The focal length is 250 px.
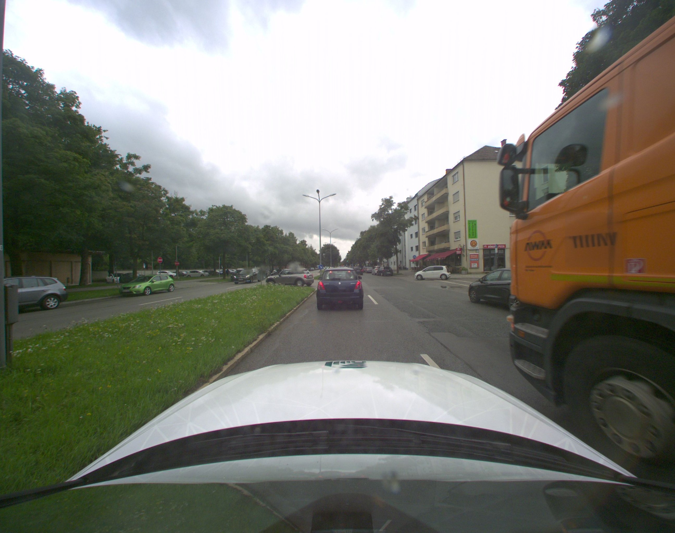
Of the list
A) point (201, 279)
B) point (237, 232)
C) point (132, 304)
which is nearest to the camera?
point (132, 304)

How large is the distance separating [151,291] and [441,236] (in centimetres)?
3958

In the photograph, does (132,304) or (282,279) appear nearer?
(132,304)

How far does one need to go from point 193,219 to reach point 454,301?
45286 mm

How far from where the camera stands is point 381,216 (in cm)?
3768

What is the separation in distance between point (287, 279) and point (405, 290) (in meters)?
8.90

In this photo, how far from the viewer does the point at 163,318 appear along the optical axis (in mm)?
6643

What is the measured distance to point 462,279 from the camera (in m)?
26.1

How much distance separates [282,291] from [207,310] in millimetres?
4993

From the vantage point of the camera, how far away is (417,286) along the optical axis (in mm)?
19447

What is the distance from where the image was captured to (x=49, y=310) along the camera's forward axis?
11.8 metres

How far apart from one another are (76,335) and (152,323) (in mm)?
1278

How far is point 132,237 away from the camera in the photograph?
21.9 m

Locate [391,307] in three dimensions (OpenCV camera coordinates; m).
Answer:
(1.79, 1.54, 9.27)

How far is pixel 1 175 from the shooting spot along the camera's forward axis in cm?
308

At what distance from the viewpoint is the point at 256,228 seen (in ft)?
152

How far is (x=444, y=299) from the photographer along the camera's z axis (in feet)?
37.4

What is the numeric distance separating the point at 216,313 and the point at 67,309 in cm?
1067

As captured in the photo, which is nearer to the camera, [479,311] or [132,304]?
[479,311]

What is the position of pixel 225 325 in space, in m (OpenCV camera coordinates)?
(-2.62, 1.33, 5.65)

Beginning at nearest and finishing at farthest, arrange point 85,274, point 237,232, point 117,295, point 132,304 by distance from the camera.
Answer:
1. point 132,304
2. point 117,295
3. point 85,274
4. point 237,232

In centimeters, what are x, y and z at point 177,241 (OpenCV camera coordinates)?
(-1512, -213, 2322)

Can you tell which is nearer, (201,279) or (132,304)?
(132,304)
